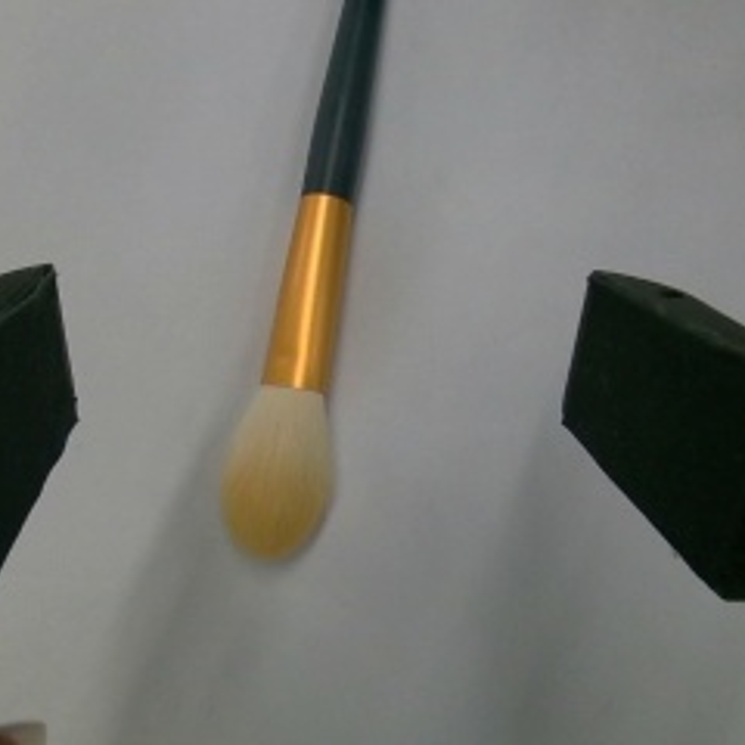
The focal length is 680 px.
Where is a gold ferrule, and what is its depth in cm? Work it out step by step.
Position in the image: (299, 364)
Opposite edges: (295, 385), (326, 198)
Size in pixels = √((326 - 295)² + (385 - 198)²) = 190 px
Physical size ≈ 4.5 cm
Distance = focal length · physical size / size in pixels = 680 · 4.5 / 190 = 16.1 cm
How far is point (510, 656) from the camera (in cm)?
15.1
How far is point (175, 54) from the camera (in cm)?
17.9
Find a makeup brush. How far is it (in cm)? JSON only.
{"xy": [280, 460], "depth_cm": 14.3}
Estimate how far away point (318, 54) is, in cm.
17.7
